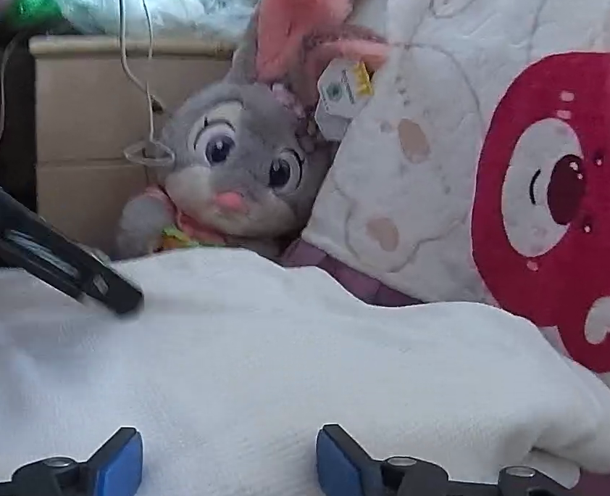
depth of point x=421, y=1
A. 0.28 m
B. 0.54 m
B
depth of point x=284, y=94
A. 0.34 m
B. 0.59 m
B
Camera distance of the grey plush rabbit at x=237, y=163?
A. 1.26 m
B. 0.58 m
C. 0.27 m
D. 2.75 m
B
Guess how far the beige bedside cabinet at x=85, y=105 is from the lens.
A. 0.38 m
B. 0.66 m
B
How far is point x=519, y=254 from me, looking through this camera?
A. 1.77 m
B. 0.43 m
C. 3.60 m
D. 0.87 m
B
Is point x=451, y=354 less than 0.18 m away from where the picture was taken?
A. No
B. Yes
A
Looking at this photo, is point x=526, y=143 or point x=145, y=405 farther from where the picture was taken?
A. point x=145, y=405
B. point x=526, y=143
B
